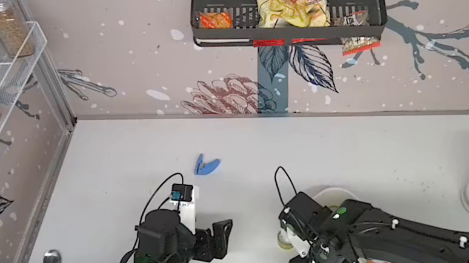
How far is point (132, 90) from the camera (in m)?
1.218
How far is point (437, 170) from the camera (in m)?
1.106
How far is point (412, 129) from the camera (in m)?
1.230
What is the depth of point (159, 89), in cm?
121.2
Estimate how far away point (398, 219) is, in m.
0.593
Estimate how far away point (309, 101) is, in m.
1.245
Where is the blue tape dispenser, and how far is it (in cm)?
(203, 167), 109.2 cm
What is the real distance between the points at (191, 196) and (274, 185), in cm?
16.2
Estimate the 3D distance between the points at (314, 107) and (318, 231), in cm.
64.3
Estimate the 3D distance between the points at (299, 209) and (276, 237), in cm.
27.2
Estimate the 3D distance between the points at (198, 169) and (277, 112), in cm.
31.8
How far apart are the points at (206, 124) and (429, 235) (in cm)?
80.1
